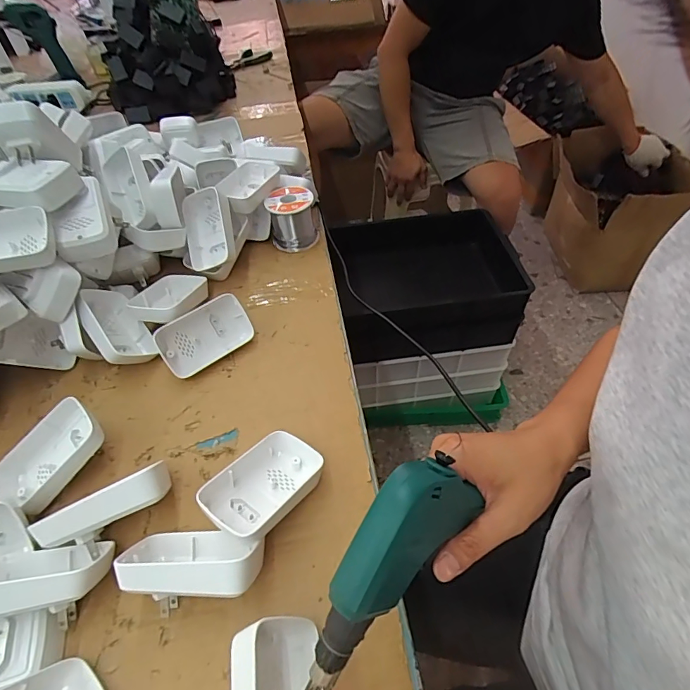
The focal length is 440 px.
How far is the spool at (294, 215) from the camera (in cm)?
59.4
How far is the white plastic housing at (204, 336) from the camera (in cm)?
46.7
